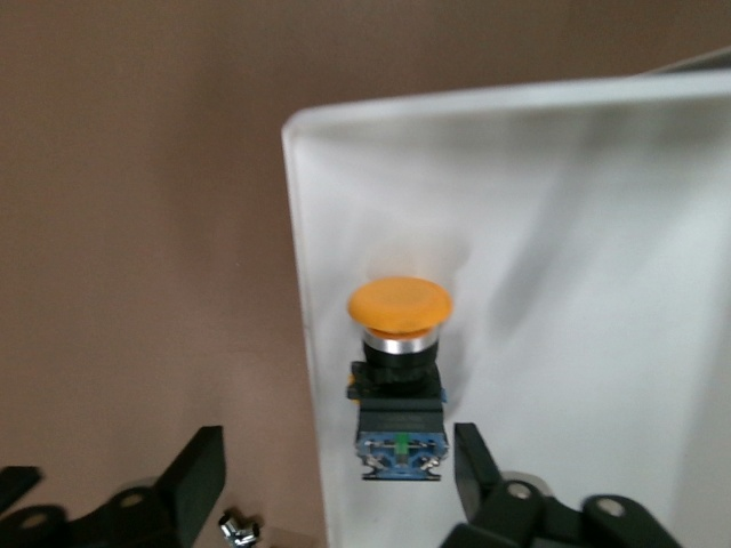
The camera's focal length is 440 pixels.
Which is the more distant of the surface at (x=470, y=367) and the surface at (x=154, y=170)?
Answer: The surface at (x=154, y=170).
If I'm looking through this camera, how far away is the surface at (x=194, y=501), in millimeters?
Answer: 126 mm.
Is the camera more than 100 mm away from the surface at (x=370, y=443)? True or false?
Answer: True.
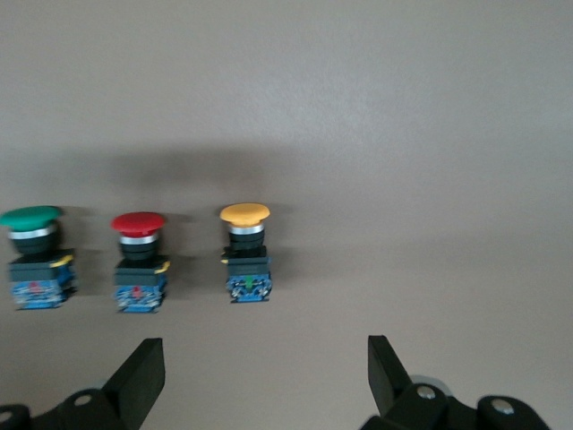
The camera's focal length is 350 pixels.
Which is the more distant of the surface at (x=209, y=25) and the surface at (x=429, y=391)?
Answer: The surface at (x=209, y=25).
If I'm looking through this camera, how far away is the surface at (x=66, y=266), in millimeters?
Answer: 290 mm.
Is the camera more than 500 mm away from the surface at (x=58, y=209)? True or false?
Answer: False.
